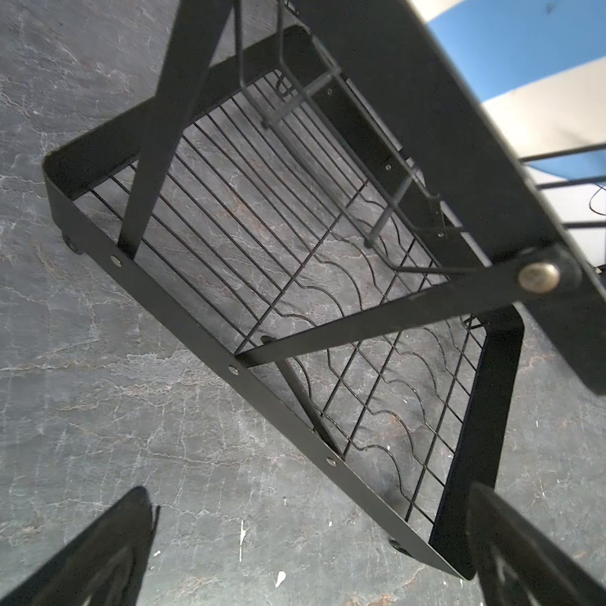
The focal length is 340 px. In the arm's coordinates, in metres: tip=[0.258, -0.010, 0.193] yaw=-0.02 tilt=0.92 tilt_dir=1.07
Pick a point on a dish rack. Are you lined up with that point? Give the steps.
Dish rack: at (323, 223)
Where the gripper would land if it went straight down: (174, 457)
Offset right in the image ≈ 0.125 m
Offset up in the image ≈ 0.212 m
Image right, in the arm's axes = (cos(yaw), sin(yaw)) = (cos(-0.02), sin(-0.02)) = (1.000, -0.020)
Image up, in the arm's axes = (-sin(yaw), cos(yaw)) = (0.020, 1.000)
Move = offset right * image right + offset up * image up = 0.125 * (1.000, -0.020) + 0.212 * (0.020, 1.000) = (0.129, 0.209) m
Goal = tip + move = (0.258, -0.010) + (0.129, 0.209) = (0.387, 0.199) m
Length of the move = sqrt(0.129^2 + 0.209^2) = 0.246 m
Lined up (within 0.02 m)? 0.246 >= 0.02, so no
